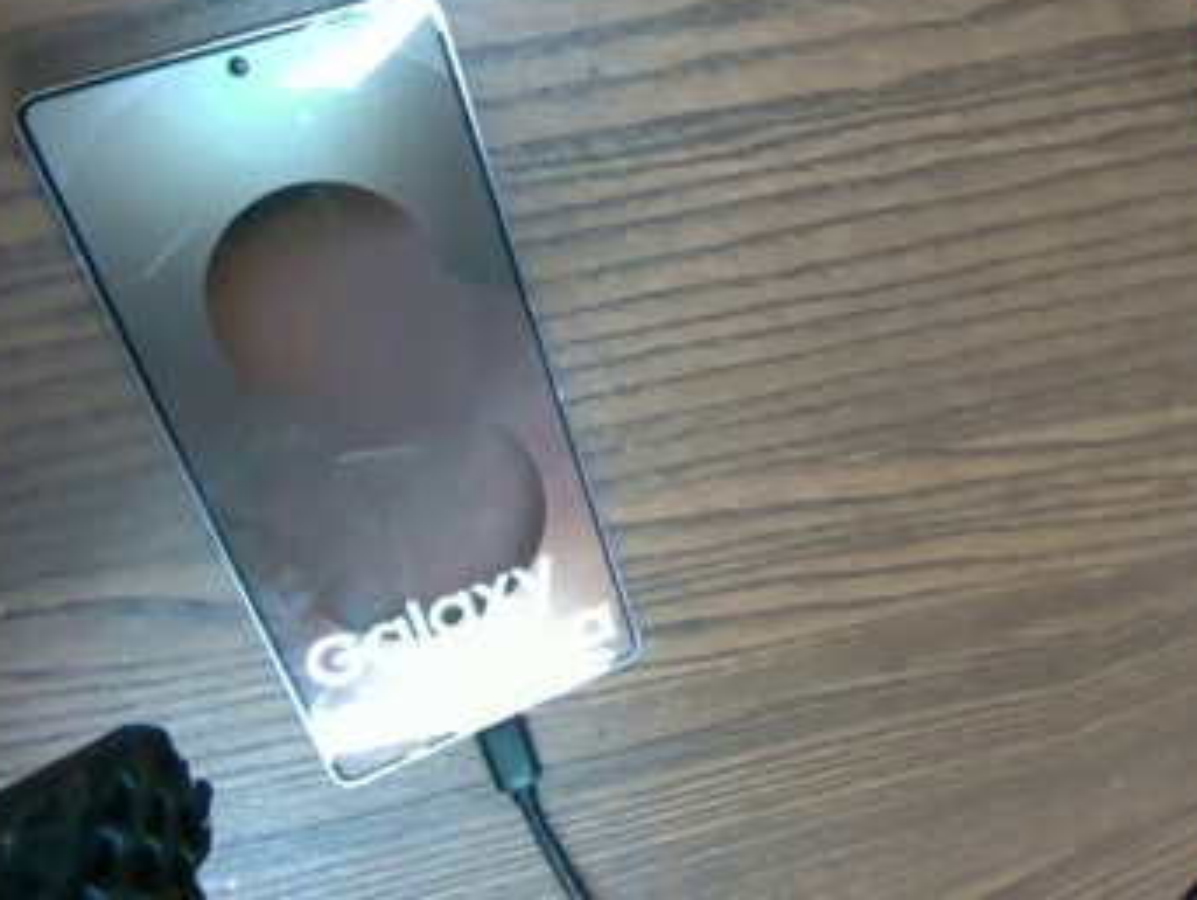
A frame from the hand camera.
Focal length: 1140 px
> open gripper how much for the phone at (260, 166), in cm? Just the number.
7.7
